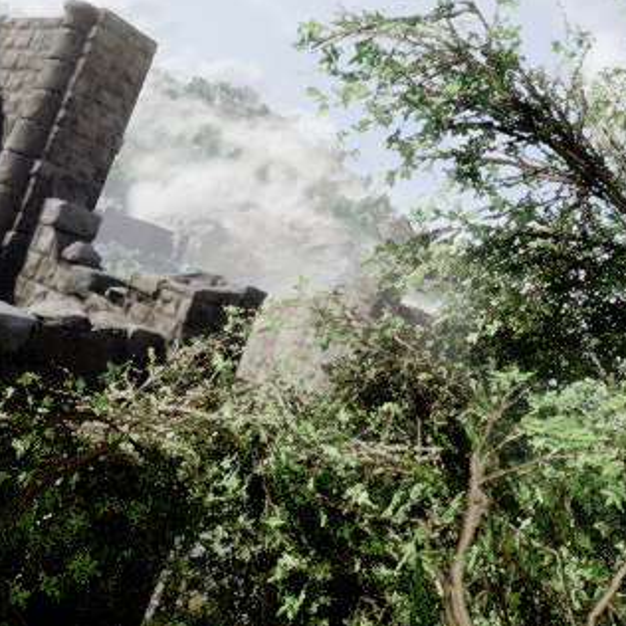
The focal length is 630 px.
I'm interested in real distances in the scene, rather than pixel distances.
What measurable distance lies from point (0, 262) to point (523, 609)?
1025 cm

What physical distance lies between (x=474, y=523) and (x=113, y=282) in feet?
32.3

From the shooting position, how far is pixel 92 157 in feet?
39.2

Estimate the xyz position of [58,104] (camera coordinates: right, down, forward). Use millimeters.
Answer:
(-4600, -3831, 11404)

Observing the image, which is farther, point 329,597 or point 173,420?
point 173,420

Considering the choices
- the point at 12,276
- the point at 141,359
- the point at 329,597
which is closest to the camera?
the point at 329,597

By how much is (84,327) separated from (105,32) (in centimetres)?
643

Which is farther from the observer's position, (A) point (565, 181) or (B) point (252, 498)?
(B) point (252, 498)

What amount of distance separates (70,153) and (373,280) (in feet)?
40.9

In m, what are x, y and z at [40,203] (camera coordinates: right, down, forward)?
(-4.80, -2.01, 11.46)

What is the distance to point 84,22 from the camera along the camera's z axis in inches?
447

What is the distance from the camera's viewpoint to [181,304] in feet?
28.2

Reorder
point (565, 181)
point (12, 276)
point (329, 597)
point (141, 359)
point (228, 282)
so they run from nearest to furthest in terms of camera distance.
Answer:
point (565, 181), point (329, 597), point (141, 359), point (228, 282), point (12, 276)

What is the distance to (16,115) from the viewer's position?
12583mm

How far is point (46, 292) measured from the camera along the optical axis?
10.8m

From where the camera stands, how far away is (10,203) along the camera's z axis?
37.3ft

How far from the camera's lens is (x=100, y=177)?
12200 millimetres

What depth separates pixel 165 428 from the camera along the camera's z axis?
153 inches

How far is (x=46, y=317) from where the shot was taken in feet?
25.1

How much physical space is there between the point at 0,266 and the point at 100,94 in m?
3.53

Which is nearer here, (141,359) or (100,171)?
(141,359)

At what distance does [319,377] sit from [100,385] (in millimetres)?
15473

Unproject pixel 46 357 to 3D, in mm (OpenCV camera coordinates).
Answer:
(-2976, 438, 7564)
